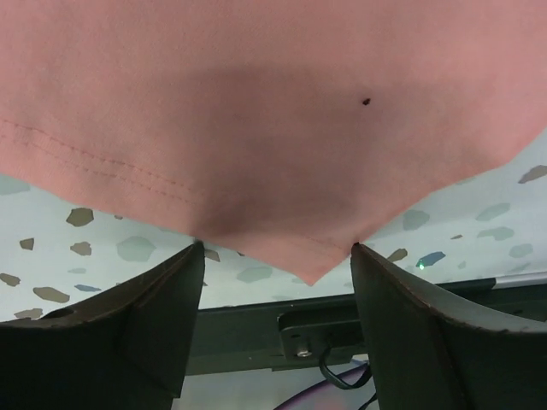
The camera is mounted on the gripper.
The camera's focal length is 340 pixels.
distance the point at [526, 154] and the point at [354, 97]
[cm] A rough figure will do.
7
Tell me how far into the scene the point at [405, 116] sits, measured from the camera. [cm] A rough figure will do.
10
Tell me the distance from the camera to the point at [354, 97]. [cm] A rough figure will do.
10
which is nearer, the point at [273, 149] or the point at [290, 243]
point at [273, 149]
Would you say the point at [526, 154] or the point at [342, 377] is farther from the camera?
point at [342, 377]
